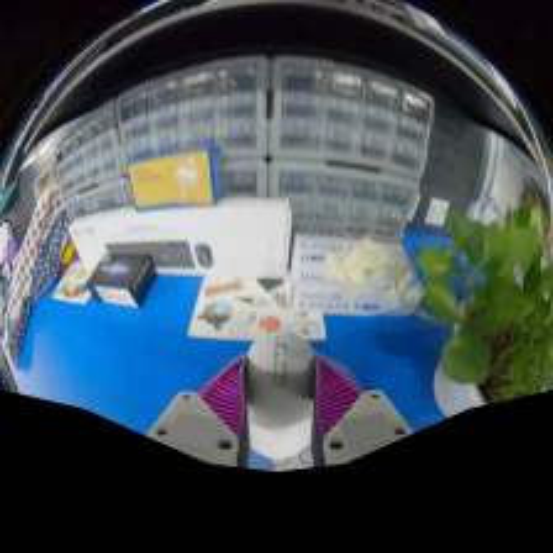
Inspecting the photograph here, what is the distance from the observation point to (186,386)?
0.802 ft

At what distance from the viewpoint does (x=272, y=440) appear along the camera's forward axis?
0.440 ft

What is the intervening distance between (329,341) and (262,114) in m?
0.35

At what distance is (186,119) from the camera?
255 millimetres

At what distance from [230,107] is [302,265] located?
0.27 meters

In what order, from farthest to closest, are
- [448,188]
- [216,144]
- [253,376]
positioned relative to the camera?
[448,188]
[216,144]
[253,376]

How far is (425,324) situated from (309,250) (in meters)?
0.25

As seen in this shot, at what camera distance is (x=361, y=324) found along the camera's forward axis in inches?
12.64

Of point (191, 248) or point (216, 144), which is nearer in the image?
point (216, 144)

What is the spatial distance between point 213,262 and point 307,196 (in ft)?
0.66

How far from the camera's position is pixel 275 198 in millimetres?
350

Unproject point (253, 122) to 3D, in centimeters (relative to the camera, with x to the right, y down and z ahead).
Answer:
(-3.6, -23.2, 26.4)

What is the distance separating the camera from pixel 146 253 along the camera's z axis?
1.179 ft

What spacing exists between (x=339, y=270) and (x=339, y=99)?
264 mm

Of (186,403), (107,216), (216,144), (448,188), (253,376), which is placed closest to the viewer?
(186,403)

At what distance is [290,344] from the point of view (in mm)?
143

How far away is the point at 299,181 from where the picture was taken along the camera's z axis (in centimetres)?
33.2

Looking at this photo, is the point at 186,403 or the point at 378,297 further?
the point at 378,297

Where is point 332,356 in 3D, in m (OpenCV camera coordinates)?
(0.078, 0.114, 0.284)

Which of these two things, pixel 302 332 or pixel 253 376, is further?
pixel 302 332

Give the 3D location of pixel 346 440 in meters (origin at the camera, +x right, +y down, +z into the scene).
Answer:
(0.027, 0.064, 0.062)

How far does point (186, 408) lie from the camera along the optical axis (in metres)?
0.08

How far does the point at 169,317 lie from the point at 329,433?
324mm
